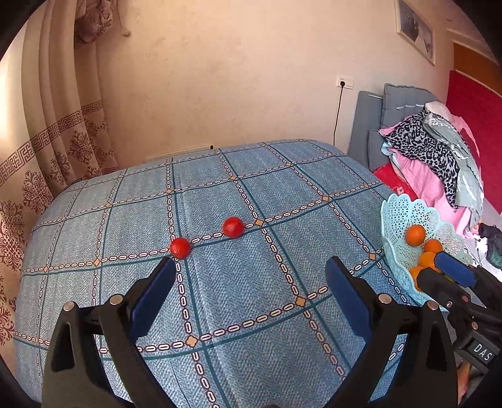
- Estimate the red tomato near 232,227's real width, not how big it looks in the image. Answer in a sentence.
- A gripper closing on the red tomato near 232,227 needs an opening of about 2.9cm.
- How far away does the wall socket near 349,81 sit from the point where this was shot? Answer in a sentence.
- The camera sees the wall socket near 349,81 at a depth of 106.0cm.
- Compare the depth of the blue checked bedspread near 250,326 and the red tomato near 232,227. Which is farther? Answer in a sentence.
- Out of the blue checked bedspread near 250,326 and the red tomato near 232,227, the one further from the camera is the red tomato.
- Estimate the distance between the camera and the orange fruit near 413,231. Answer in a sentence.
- The orange fruit near 413,231 lies at roughly 21.9cm from the camera.
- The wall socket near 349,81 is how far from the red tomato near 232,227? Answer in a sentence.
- From the red tomato near 232,227 to the wall socket near 349,81 it is 145.6cm.
